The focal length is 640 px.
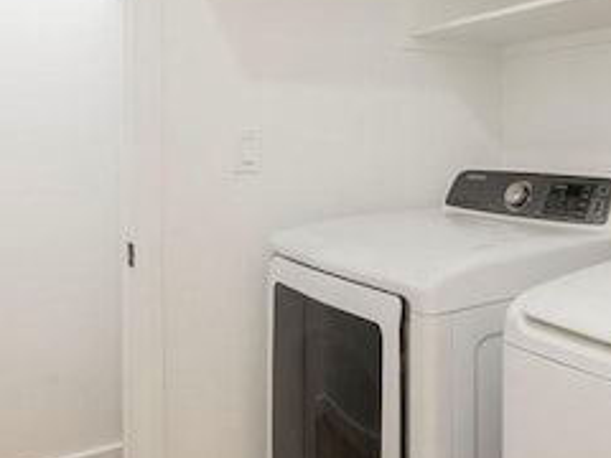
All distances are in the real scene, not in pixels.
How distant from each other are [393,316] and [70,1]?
1.86m

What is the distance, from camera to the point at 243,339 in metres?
1.97

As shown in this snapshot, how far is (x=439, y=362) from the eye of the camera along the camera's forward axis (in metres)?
1.20

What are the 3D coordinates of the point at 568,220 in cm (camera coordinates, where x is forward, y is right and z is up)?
(150, 67, 2)

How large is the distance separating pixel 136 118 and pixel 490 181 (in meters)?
0.99

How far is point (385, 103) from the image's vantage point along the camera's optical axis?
2037 mm

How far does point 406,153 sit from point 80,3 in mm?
1334

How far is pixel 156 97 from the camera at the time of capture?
5.79ft

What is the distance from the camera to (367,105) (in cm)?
202

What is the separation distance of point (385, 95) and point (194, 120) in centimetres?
60

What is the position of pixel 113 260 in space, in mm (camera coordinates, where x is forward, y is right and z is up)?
(2678, -677, -90)

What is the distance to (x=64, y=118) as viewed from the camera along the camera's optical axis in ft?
8.29

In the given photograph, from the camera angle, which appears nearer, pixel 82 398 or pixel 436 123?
pixel 436 123

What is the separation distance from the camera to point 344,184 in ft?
6.62

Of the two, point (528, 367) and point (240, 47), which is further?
point (240, 47)

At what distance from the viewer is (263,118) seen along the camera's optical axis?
190cm

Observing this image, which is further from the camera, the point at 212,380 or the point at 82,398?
the point at 82,398

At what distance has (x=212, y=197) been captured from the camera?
1.88 metres

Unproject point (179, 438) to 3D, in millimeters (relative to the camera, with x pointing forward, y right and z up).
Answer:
(1954, -303, -548)

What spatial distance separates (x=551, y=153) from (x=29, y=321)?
194cm

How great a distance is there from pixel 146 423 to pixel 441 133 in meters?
1.21

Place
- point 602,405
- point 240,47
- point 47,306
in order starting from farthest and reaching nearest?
point 47,306, point 240,47, point 602,405

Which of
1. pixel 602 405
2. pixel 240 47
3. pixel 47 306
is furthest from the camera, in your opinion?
pixel 47 306
